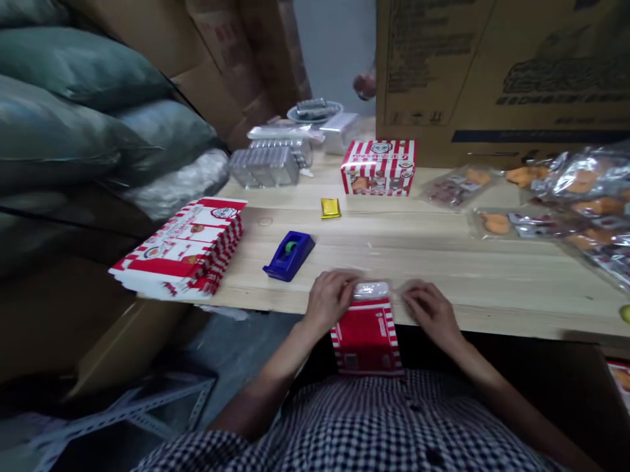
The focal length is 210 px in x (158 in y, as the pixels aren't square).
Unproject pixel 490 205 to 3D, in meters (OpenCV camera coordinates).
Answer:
(0.509, -0.120, 0.525)

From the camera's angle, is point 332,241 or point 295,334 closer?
point 295,334

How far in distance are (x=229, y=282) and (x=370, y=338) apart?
375 mm

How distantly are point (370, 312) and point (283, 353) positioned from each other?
173 millimetres

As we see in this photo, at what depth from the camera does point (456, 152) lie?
0.597 meters

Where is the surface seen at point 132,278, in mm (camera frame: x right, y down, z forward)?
(-355, 110, 472)

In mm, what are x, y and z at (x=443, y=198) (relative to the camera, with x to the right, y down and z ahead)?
(385, -150, 562)

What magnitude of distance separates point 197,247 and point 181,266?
56 millimetres

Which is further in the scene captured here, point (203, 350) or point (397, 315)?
point (203, 350)

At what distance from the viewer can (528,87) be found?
380 mm

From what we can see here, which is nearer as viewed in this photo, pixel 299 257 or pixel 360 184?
pixel 299 257

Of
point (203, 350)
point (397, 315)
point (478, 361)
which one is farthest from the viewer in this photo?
point (203, 350)

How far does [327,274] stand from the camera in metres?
0.406

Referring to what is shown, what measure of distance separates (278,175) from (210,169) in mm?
416

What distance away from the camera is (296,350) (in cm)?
32.9

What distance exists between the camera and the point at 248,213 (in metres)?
0.721

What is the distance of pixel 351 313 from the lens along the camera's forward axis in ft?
1.326

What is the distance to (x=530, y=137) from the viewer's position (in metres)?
0.482

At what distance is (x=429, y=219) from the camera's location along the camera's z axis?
53.2 cm

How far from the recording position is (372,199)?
0.642 m

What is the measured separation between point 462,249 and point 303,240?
1.288ft

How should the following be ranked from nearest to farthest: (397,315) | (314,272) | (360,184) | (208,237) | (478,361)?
(478,361) < (397,315) < (208,237) < (314,272) < (360,184)

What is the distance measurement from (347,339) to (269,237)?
0.400 metres
